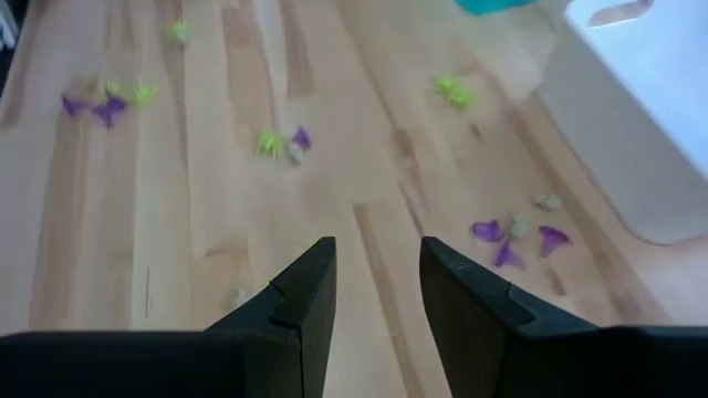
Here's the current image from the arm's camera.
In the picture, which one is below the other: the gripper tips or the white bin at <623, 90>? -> The gripper tips
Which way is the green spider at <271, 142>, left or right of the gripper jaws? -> Left
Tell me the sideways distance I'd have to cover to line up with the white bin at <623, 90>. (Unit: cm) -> Right 17.4 cm
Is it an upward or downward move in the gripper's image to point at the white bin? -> Up
